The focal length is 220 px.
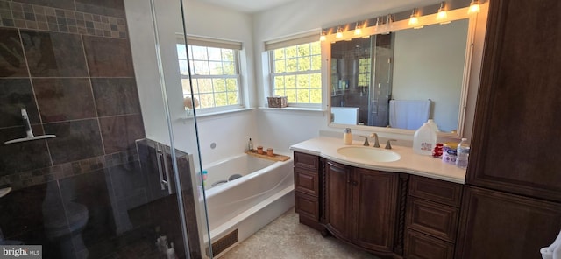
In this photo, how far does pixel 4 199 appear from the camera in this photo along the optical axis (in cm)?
139

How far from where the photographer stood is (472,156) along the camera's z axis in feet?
4.08

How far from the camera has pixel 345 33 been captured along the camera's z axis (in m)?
2.21

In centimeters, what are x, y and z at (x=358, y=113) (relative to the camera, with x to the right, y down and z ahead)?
(79, -16, 227)

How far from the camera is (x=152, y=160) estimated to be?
1.76 m

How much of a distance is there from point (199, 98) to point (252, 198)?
4.60 feet

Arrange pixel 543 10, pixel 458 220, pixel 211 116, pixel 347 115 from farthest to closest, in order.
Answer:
pixel 211 116
pixel 347 115
pixel 458 220
pixel 543 10

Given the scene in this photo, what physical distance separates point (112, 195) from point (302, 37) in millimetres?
2443

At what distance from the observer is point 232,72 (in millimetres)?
3064

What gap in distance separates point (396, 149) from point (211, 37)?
7.63 feet

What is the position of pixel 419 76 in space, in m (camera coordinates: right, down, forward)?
(1.15, -0.44, 1.85)

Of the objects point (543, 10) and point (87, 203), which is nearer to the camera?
point (543, 10)

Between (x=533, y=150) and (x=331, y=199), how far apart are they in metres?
1.22

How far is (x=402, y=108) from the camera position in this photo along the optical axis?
198 cm

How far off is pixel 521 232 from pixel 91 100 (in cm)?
279

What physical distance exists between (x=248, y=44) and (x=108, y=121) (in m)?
1.91

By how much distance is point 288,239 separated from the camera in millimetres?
2039

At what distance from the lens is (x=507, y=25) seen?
3.49ft

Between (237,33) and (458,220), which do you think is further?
(237,33)

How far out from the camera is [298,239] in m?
2.04

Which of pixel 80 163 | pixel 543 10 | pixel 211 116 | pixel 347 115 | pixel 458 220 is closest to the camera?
pixel 543 10

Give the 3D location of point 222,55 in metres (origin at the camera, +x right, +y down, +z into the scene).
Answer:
(-0.76, -0.97, 2.92)
